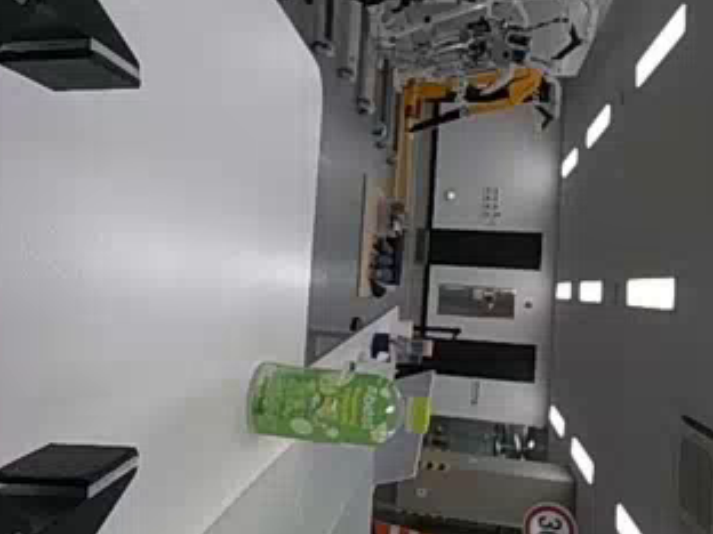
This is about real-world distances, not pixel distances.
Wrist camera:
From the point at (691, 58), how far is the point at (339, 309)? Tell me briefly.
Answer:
Looks like 380 cm.
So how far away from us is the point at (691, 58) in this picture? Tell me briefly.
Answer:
I'd estimate 418 cm.
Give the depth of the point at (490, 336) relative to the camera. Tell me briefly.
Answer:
Approximately 958 cm.
